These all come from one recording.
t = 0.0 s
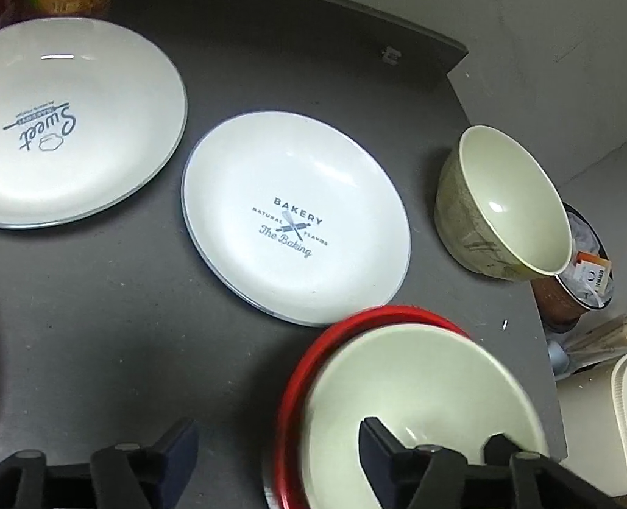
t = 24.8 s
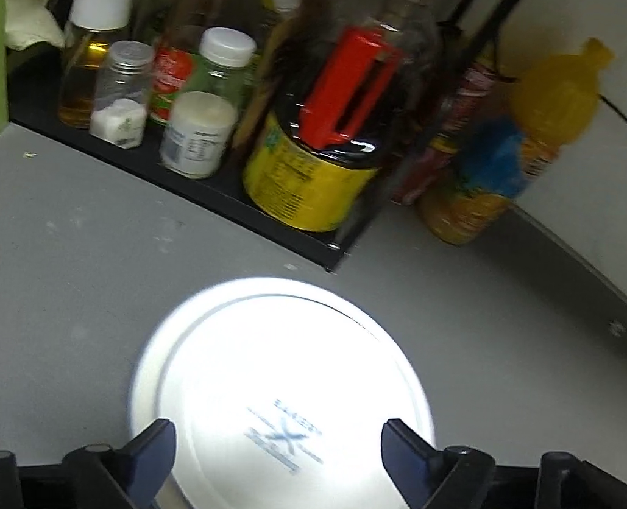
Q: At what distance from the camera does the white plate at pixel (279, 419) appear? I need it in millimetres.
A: 286
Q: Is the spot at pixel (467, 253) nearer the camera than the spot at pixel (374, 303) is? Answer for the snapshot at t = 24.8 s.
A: no
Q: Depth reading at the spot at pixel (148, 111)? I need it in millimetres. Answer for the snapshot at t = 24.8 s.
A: 379
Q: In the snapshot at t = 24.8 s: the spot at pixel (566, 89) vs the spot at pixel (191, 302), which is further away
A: spot at pixel (566, 89)
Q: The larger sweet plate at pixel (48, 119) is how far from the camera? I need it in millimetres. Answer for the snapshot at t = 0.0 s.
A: 279
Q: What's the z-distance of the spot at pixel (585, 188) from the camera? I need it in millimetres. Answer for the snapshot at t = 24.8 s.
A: 486
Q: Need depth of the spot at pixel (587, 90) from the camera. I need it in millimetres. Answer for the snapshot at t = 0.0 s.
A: 628
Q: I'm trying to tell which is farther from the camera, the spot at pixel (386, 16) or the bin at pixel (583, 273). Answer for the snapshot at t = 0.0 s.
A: bin at pixel (583, 273)
